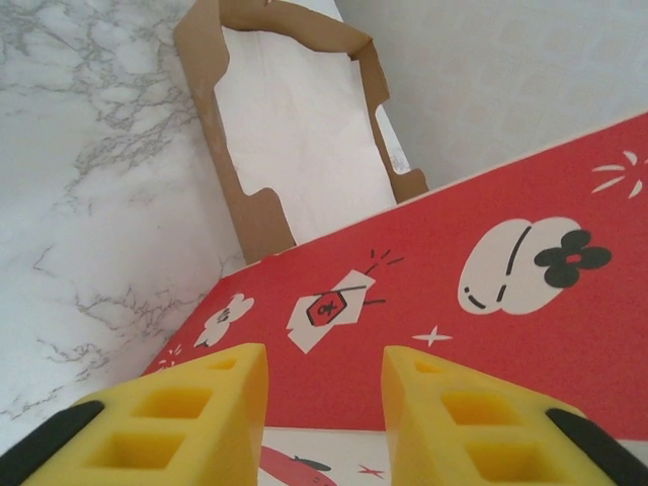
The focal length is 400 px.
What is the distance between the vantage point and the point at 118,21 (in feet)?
0.88

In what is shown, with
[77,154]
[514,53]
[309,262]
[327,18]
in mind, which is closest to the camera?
[309,262]

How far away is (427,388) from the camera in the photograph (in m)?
0.07

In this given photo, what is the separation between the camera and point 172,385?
0.231 ft

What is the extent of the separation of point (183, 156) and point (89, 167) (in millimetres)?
64

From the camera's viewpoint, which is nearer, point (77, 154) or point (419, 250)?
point (419, 250)

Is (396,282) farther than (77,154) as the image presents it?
No

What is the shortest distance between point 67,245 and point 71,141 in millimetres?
63

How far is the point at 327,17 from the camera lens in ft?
1.17

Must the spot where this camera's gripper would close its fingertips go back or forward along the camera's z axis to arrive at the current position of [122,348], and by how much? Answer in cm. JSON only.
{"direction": "forward", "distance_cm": 12.3}

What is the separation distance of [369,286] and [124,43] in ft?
0.80

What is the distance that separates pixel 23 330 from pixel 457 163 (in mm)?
514

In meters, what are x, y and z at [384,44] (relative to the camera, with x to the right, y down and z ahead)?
(0.085, -0.273, 0.546)

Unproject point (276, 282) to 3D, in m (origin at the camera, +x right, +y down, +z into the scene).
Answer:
(-0.024, 0.022, 0.206)

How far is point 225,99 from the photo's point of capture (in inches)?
11.29

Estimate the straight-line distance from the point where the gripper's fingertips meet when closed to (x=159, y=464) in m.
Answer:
0.04

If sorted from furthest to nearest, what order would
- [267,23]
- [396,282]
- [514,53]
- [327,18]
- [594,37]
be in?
[514,53]
[594,37]
[327,18]
[267,23]
[396,282]

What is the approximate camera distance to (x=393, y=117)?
1.891 ft

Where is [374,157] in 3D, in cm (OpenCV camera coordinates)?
(5.4, -8.8, 41.8)

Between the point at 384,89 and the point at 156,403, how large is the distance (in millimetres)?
406

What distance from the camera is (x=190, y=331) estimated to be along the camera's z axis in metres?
0.23

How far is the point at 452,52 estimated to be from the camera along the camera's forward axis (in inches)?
19.76

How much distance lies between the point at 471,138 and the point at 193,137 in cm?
38.3

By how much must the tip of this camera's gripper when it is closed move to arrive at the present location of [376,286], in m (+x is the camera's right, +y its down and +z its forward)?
(0.020, -0.012, 0.058)

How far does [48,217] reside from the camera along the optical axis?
0.21 meters

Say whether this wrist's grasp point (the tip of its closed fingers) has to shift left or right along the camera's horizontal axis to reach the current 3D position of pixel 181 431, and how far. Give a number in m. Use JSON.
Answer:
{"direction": "left", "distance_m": 0.021}
